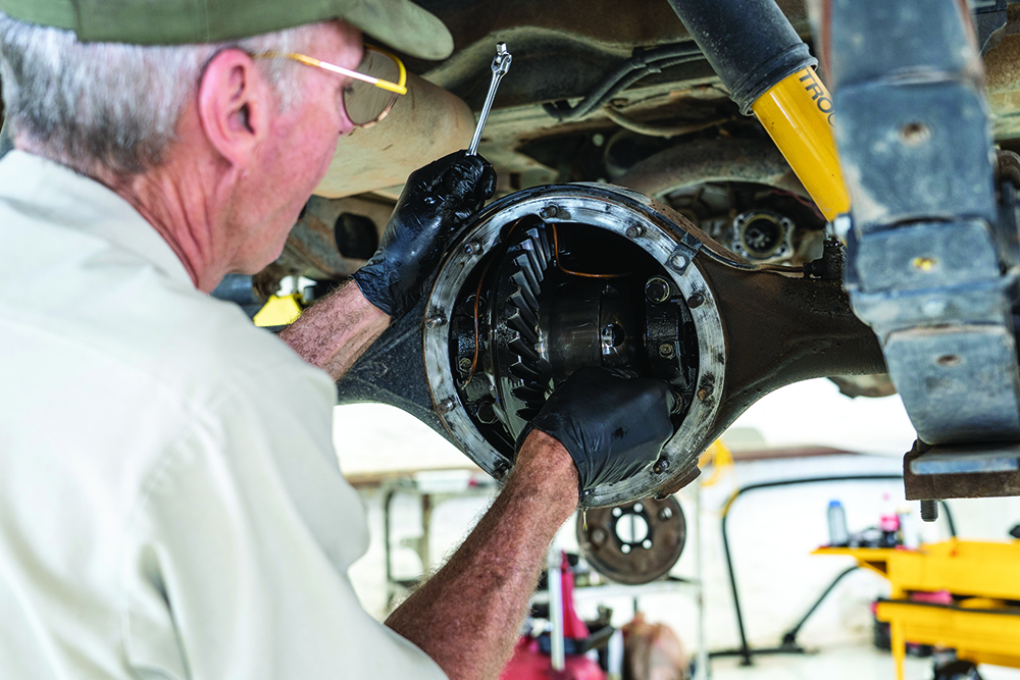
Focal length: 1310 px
[request] Which would the camera see as farther away: the safety glasses @ 363,83 or the ratchet wrench @ 497,76?
[reply] The ratchet wrench
[request] Tell me the distance between the ratchet wrench @ 497,76 and the safety glasses @ 363,83.
[reply] 8.5 inches
[request] In terms of distance to the camera, which is greater: point 67,362 or the black nitrile glove @ 424,228?
[reply] The black nitrile glove @ 424,228
[request] Guess how far point 5,299 is from the lens.
[reply] 30.9 inches
[request] What's the camera depth reading for point 269,117?
[reply] 34.9 inches
